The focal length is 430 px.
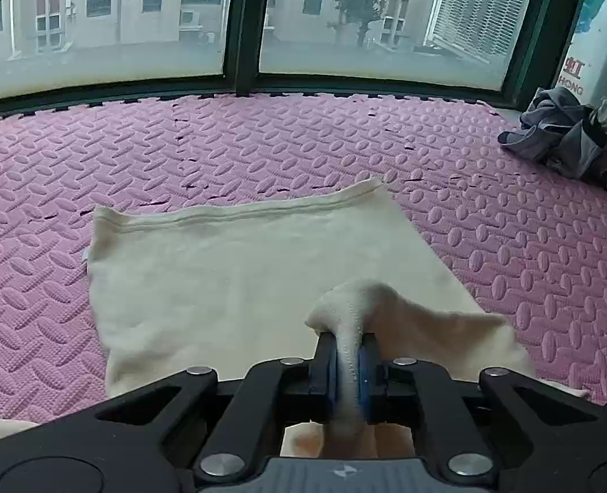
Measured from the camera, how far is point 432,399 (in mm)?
84

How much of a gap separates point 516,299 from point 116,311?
32.2 cm

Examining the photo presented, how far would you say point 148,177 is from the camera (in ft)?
1.383

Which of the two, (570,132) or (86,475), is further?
(570,132)

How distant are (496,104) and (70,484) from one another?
3.137 ft

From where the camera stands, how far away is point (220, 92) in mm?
646

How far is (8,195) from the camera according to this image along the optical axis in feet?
1.217

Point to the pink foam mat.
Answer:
[545,249]

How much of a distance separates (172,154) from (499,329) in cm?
38.2

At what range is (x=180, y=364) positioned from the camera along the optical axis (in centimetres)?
25.2

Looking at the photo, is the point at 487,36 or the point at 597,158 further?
the point at 487,36

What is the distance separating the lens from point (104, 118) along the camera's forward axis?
51.7 centimetres

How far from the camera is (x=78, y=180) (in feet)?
1.323

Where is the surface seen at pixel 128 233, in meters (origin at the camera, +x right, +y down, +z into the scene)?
(-0.149, -0.011, 0.341)

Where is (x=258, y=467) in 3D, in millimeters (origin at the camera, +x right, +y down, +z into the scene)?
(-8, 36, 63)

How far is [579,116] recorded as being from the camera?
55.7 cm

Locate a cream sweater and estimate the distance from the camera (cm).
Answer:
(254, 272), 32.6 cm

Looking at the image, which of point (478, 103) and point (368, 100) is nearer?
point (368, 100)

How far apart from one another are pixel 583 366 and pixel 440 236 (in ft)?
0.606
